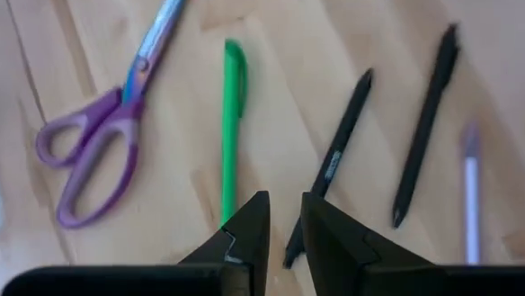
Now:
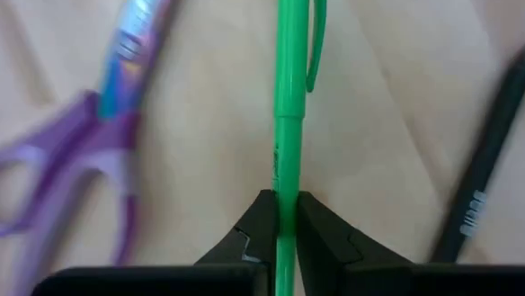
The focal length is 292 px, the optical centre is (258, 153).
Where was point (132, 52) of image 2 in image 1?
[143, 67]
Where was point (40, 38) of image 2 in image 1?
[93, 58]
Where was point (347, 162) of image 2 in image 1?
[262, 133]
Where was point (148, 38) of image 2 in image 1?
[152, 59]
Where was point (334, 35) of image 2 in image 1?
[258, 60]
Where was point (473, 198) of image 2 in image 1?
[334, 155]
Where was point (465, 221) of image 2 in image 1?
[328, 169]
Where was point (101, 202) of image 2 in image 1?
[117, 151]
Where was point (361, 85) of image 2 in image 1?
[273, 89]
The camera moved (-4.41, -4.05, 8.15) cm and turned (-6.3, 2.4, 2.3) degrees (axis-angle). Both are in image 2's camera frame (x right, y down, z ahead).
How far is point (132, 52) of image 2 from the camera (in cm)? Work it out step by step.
Match in image 1: (143, 67)
Lens distortion: small
Corrected for the turn = (143, 67) rotated by (6.3, -2.4, -2.3) degrees = (119, 34)
Parallax in y = 34 - 52 = -18 px
Pixels from centre = 34 - 153 = -119 px
Depth = (focal length × move down - pixels from centre × move ahead) / parallax = (292 × (-4.05) - (-119) × 8.15) / (-18) = (-1182.6 - (-969.85)) / (-18) = -212.75 / (-18) = 11.8 cm
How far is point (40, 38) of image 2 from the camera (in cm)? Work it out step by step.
Match in image 1: (93, 58)
Lens distortion: small
Corrected for the turn = (93, 58) rotated by (6.3, -2.4, -2.3) degrees = (64, 26)
Parallax in x = 64 - 40 = 24 px
Pixels from centre = 64 - 258 = -194 px
Depth = (focal length × move right - pixels from centre × move ahead) / parallax = (292 × (-4.41) - (-194) × 8.15) / 24 = (-1287.72 - (-1581.1)) / 24 = 293.38 / 24 = 12.2 cm
